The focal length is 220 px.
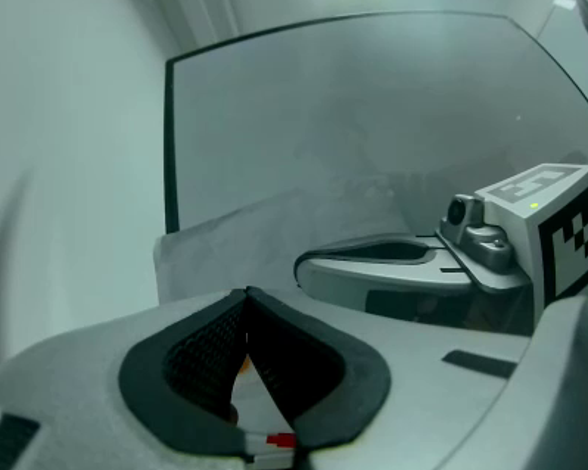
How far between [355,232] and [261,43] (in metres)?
0.436

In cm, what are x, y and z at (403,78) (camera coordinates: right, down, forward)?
(21.6, -26.7, 34.0)

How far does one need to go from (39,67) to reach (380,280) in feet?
2.601

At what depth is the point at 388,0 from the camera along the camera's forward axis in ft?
5.994

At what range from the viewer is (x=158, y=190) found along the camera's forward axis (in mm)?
836

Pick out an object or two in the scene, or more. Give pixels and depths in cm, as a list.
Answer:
- hazy board (351, 128): 30.8 cm

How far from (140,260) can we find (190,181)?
0.522m

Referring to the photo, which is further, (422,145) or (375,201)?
(422,145)

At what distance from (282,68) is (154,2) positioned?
2.108m

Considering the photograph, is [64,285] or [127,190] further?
[127,190]

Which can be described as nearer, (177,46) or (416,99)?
(416,99)

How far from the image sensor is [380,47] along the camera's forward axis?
36.2 centimetres

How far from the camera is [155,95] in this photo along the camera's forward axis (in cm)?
92.1

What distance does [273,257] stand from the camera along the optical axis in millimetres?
254

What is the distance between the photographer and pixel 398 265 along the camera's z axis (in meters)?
0.155

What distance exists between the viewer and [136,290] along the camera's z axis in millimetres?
576

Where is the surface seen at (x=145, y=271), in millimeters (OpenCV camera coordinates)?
(-479, 146, 644)

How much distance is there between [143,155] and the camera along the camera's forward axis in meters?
0.743
